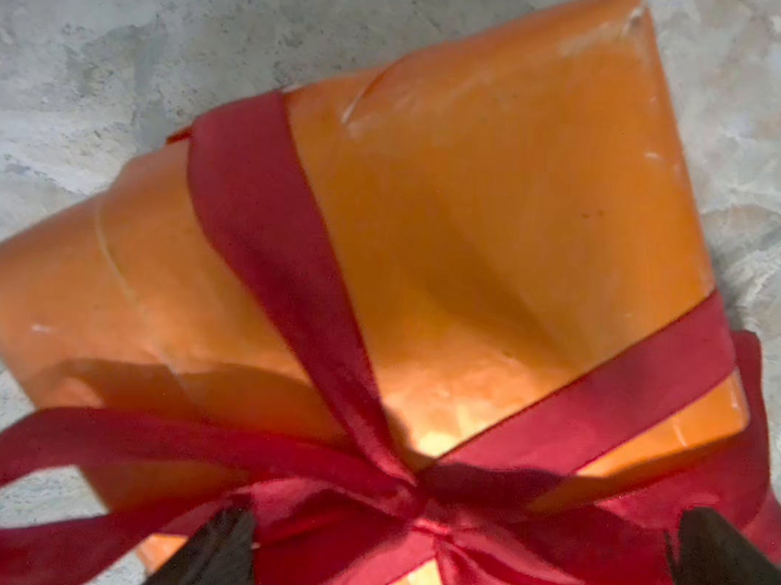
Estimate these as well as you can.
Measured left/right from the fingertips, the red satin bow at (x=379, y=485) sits 0.016 m to the left.
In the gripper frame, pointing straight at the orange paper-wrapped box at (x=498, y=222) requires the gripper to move up.
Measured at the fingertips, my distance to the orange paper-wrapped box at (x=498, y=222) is 0.055 m.
